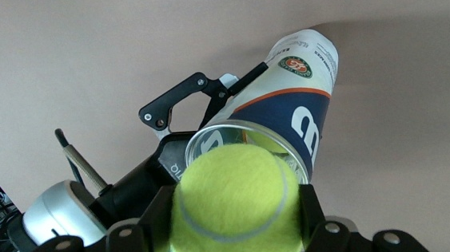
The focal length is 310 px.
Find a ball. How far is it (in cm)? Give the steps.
Pixel: (236, 207)
Endpoints: (172, 209), (299, 209)
Size in pixels = 299 - 172 = 127 px
Physical size ≈ 5.5 cm
Distance from the camera = focal length · physical size / size in pixels = 310 · 5.5 / 127 = 13.4 cm
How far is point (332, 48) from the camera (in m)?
0.324
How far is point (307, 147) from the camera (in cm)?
18.9
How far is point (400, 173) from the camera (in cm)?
38.1
